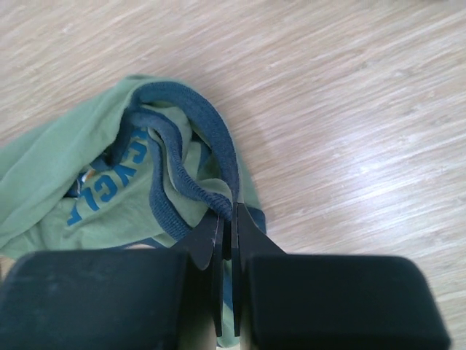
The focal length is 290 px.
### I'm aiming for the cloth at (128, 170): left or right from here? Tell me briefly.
Left, no doubt.

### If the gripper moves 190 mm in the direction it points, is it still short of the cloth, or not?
nope

